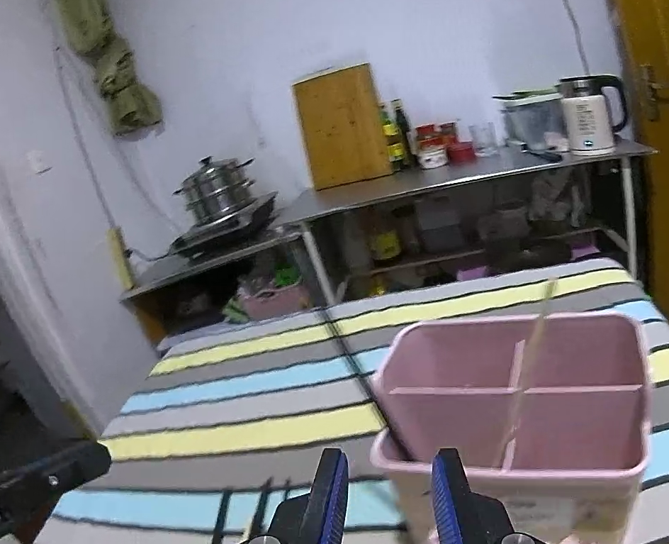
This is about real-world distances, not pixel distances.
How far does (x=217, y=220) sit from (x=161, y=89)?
0.735m

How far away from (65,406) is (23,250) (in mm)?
589

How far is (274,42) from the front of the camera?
154.4 centimetres

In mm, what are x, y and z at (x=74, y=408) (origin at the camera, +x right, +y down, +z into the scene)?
(-947, 433, 1309)

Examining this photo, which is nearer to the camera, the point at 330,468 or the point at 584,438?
the point at 330,468

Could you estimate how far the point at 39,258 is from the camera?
1.168 metres

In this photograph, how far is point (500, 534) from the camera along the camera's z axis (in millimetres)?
72

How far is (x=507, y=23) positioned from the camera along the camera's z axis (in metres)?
1.430

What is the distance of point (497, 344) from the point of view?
258 millimetres

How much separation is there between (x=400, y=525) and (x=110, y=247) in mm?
1508

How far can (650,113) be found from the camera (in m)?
1.085

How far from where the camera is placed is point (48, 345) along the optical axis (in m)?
1.192

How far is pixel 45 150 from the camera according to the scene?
122.1 centimetres

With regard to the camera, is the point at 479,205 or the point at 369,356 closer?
the point at 369,356

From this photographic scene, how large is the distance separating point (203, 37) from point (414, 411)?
69.76 inches

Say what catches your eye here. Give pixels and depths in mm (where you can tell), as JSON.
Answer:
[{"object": "pink four-compartment holder", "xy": [517, 403], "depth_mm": 215}, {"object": "black chopstick", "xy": [361, 374]}, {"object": "kettle", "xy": [592, 115], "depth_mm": 1037}]

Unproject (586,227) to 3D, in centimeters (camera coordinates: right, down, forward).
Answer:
(90.2, -19.7, 139.8)

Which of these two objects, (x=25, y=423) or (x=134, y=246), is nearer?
(x=134, y=246)
